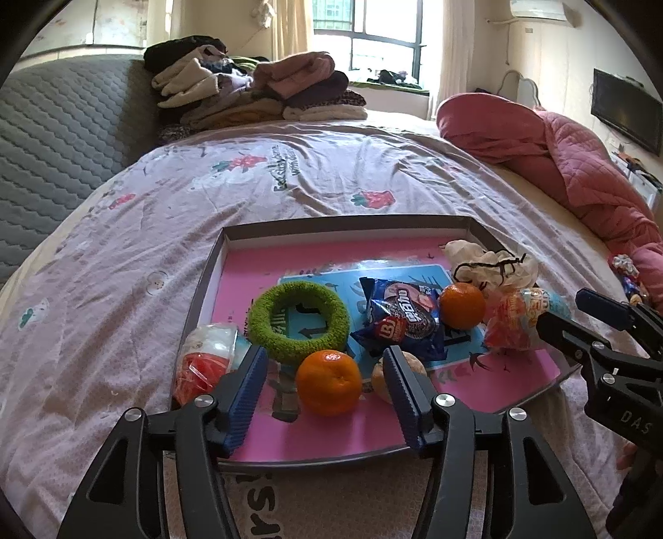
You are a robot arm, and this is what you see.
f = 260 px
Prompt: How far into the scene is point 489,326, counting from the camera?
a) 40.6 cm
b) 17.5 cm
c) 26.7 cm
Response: b) 17.5 cm

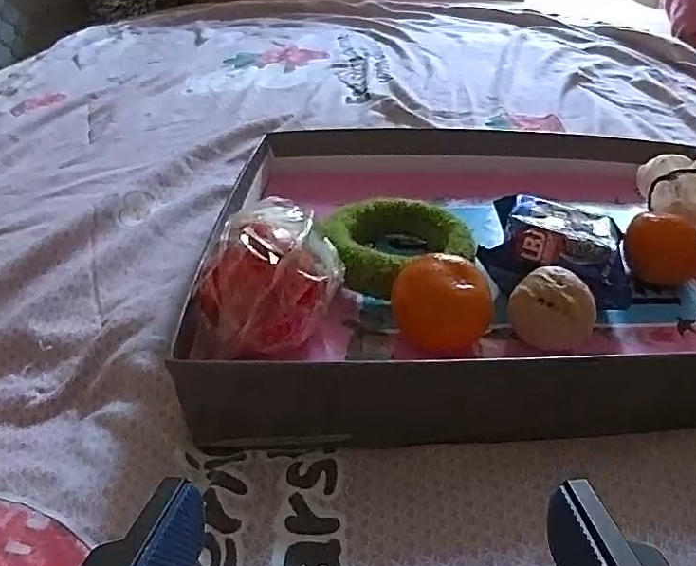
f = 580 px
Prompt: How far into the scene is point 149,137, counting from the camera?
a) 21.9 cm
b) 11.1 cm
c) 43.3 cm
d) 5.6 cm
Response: c) 43.3 cm

